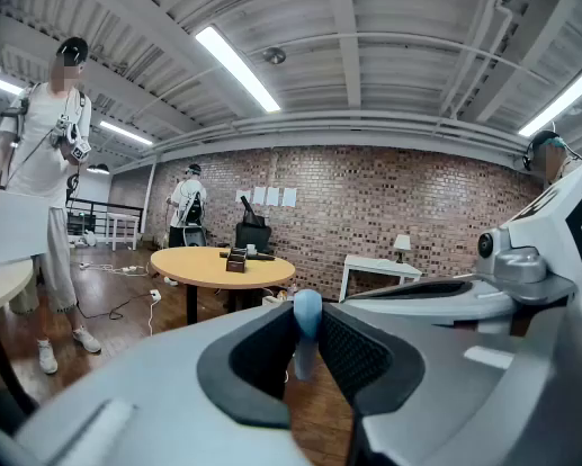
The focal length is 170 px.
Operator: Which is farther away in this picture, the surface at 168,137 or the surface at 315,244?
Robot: The surface at 168,137.
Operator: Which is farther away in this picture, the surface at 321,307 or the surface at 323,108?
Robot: The surface at 323,108.
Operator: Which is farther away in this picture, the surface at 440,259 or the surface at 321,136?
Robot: The surface at 321,136.
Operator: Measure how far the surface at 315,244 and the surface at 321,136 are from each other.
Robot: About 1.73 m.
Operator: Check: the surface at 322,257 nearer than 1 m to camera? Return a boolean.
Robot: False
